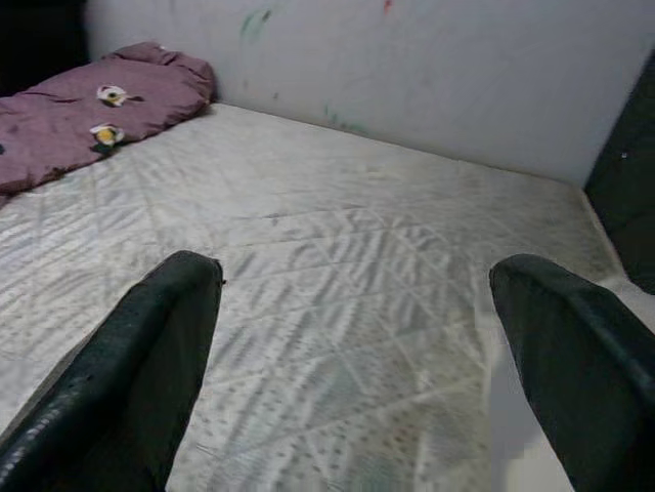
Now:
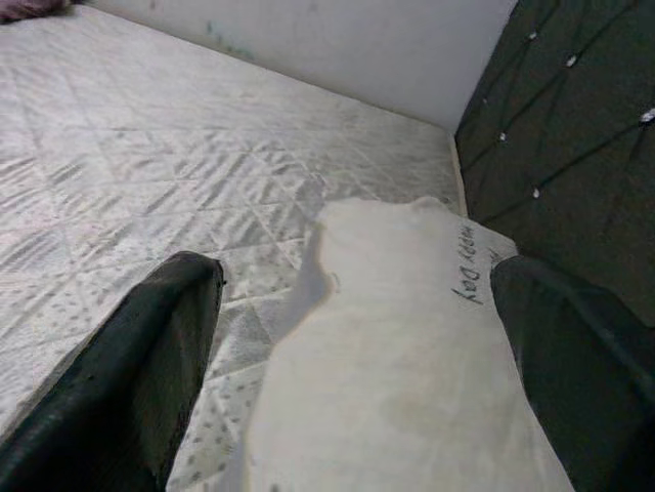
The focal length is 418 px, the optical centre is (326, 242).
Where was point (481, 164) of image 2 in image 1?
[638, 226]
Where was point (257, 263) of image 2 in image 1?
[431, 351]
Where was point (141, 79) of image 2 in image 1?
[278, 165]
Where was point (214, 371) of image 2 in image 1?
[421, 476]
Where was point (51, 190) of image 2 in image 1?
[234, 283]
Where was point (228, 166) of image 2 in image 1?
[375, 246]
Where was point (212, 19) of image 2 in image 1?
[328, 101]
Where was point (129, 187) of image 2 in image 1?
[295, 275]
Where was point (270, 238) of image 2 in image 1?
[436, 322]
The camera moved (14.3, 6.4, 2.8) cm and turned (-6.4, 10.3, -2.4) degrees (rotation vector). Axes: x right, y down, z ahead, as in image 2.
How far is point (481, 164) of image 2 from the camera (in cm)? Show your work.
Same point in image 1: (638, 226)
Lens distortion: small
With the camera's turn undone = (638, 226) rotated by (6.4, -10.3, 2.4) degrees = (537, 193)
Disparity in x = 537 - 481 = 56 px
Pixels from centre = 537 - 326 = 211 px
Depth = (focal length * move right - pixels from centre * move ahead) / disparity = (418 * 14.3 - 211 * 2.8) / 56 = (5977.4 - 590.8) / 56 = 5386.6 / 56 = 96.2 cm
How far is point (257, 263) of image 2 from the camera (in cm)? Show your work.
Same point in image 1: (431, 351)
Lens distortion: small
With the camera's turn undone = (431, 351) rotated by (6.4, -10.3, 2.4) degrees = (349, 303)
Disparity in x = 349 - 257 = 92 px
Pixels from centre = 349 - 326 = 23 px
Depth = (focal length * move right - pixels from centre * move ahead) / disparity = (418 * 14.3 - 23 * 2.8) / 92 = (5977.4 - 64.4) / 92 = 5913 / 92 = 64.3 cm
